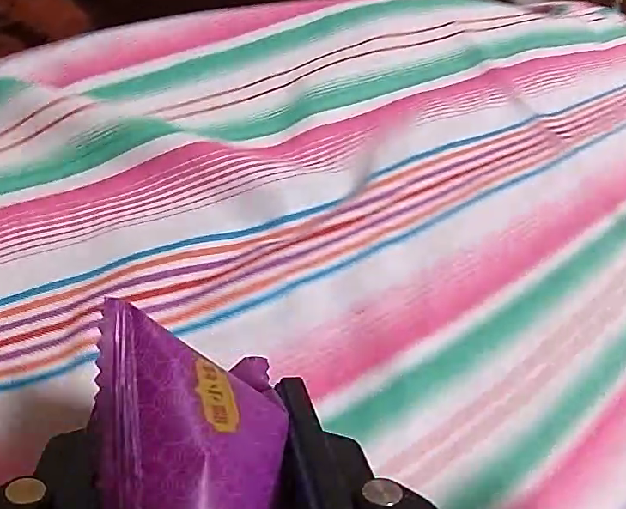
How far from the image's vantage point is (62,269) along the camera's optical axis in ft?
0.535

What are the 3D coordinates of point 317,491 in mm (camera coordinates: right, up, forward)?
(2, -39, 82)

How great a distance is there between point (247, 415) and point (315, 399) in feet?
0.235

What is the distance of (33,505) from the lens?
67mm

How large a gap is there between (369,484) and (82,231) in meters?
0.136

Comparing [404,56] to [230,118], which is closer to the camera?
[230,118]

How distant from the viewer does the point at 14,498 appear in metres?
0.067

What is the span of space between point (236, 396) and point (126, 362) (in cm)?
2.3

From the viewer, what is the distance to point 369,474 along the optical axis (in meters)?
0.089

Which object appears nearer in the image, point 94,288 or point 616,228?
point 94,288

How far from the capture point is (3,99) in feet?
0.612

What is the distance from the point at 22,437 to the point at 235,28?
0.709ft

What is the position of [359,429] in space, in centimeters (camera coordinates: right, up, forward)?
(1.6, -5.5, 16.2)

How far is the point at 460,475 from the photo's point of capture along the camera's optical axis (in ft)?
0.530

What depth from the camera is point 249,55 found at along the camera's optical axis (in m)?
0.246

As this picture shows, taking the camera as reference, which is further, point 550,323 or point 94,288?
point 550,323

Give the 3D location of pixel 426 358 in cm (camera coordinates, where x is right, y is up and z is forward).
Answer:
(4.1, -3.6, 18.3)

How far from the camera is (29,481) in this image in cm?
7.2

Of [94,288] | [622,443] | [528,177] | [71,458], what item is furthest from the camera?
[528,177]

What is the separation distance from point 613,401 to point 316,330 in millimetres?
136

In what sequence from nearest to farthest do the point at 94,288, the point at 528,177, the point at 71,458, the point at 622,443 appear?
the point at 71,458, the point at 94,288, the point at 622,443, the point at 528,177

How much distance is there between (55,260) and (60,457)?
0.099 m

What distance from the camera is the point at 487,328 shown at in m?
0.197
